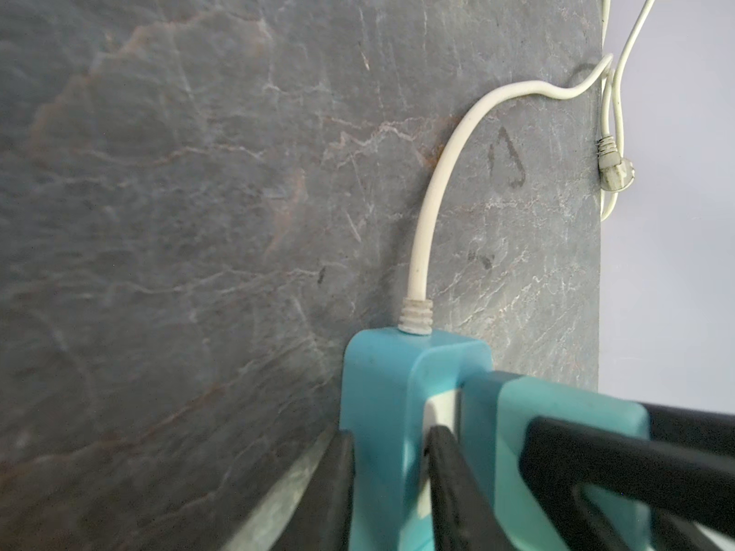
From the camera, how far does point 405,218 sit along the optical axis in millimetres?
129

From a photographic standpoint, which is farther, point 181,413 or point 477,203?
point 477,203

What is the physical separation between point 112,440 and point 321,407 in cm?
5.4

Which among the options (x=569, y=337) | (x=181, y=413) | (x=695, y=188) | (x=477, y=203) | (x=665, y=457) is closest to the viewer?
(x=665, y=457)

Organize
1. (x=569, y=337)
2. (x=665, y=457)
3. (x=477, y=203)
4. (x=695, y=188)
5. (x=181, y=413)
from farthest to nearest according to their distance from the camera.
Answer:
1. (x=695, y=188)
2. (x=569, y=337)
3. (x=477, y=203)
4. (x=181, y=413)
5. (x=665, y=457)

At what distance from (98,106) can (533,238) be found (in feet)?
0.756

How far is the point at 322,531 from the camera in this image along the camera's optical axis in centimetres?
6.0

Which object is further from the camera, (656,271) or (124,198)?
(656,271)

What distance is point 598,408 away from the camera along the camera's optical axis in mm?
80

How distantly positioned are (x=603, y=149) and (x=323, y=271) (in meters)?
0.370

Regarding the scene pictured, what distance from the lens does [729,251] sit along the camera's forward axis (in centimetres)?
29.8

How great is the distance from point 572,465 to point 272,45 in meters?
0.130

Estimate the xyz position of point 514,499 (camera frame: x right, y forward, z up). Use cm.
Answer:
(4.1, 8.4, -5.8)

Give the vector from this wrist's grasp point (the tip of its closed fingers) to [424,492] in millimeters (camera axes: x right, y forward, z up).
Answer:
(13, -5, -10)

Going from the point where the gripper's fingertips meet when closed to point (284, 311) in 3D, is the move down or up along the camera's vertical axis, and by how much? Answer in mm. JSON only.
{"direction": "up", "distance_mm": 39}

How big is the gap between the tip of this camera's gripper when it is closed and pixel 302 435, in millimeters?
26

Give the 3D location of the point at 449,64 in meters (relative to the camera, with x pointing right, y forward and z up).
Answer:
(0.040, 0.145, 0.095)

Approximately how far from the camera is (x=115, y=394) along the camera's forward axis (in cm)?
7.1

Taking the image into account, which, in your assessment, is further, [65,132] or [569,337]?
[569,337]

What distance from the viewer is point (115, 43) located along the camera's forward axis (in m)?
0.069

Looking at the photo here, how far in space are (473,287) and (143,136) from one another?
148 millimetres

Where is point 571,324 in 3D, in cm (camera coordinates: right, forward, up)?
(18.8, 27.7, -4.2)

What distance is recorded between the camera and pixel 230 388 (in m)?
0.087

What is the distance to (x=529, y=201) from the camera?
0.688 ft

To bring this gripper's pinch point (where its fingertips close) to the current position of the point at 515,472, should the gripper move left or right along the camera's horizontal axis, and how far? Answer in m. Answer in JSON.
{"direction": "right", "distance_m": 0.037}

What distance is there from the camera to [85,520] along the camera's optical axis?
0.226 ft

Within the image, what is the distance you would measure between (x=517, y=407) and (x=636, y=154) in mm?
402
